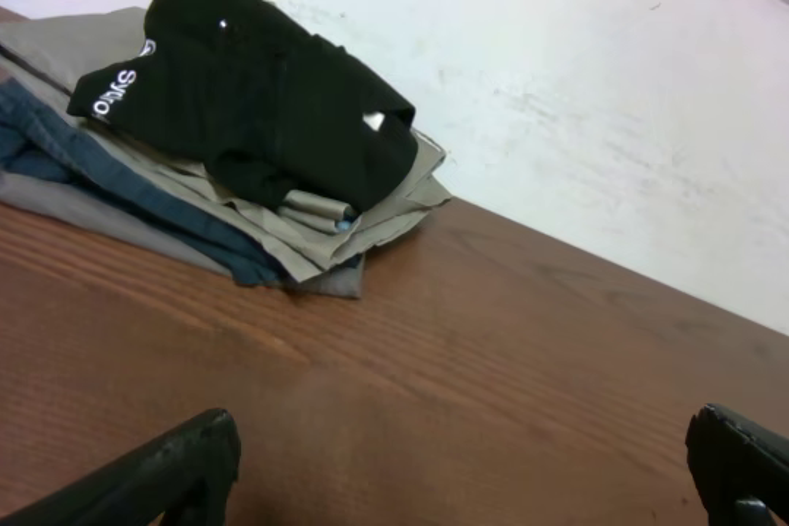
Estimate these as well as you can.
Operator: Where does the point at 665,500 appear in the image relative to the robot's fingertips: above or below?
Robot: below
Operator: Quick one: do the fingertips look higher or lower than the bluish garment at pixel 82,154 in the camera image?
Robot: lower
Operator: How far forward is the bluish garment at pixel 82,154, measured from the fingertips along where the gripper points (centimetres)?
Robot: 22.4
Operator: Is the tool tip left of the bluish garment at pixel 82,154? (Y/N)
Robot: N
